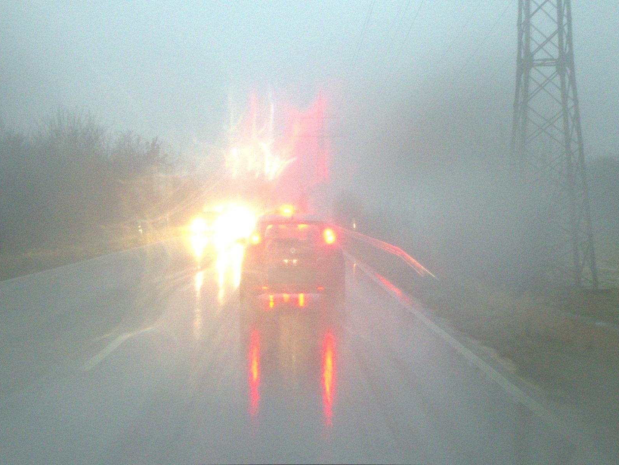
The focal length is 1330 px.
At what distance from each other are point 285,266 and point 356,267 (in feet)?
3.48

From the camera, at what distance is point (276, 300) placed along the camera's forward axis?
1965cm

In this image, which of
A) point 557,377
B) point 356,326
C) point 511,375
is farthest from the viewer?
point 356,326

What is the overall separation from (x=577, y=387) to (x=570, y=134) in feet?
59.4

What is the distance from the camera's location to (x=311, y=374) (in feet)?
64.4

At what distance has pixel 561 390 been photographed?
11.5 m

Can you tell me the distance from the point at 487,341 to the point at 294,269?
448 centimetres

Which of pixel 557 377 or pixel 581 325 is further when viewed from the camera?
pixel 581 325

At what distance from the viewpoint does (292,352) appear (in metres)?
19.7

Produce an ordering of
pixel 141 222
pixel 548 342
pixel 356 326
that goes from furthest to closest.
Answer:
pixel 141 222 > pixel 356 326 > pixel 548 342

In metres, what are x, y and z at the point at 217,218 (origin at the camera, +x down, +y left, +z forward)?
(-0.78, 5.13, 74.17)

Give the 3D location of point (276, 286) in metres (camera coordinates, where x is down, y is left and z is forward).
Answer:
(0.80, 0.49, 19.64)

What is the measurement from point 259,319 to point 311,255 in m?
1.22

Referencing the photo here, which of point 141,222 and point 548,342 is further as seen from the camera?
point 141,222

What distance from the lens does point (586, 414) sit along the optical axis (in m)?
10.2

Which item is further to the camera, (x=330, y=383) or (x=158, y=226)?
(x=158, y=226)

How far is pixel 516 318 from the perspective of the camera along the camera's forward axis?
55.9 feet

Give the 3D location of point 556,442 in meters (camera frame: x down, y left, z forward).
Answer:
(1.44, -1.71, 9.18)

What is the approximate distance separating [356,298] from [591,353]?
6040 mm

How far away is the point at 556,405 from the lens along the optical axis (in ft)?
34.8

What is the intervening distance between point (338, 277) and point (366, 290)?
45 cm

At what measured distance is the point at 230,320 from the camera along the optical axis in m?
19.5

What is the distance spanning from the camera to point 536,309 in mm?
19503
